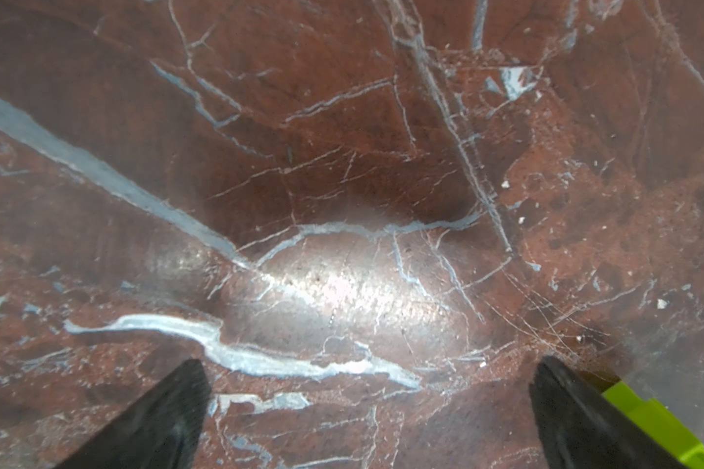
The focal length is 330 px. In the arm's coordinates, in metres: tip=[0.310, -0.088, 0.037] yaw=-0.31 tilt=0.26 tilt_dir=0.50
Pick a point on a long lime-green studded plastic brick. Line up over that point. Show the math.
Long lime-green studded plastic brick: at (647, 413)
Going straight down, the gripper lands at: (356, 313)
Error right in the picture ≈ 0.116 m
Error up in the picture ≈ -0.044 m
Picture right, in the arm's axes = (cos(yaw), sin(yaw)) = (cos(-0.31), sin(-0.31)) = (0.952, -0.305)
Picture up, in the arm's axes = (-sin(yaw), cos(yaw)) = (0.305, 0.952)
Move = error right × picture right + error up × picture up = 0.116 × (0.952, -0.305) + (-0.044) × (0.305, 0.952) = (0.097, -0.077) m
Target = tip + move = (0.310, -0.088) + (0.097, -0.077) = (0.407, -0.165) m
Length of the move = √(0.097² + (-0.077)²) = 0.124 m
Lined up to begin with (within 0.02 m)? 0.124 ≥ 0.02, so no
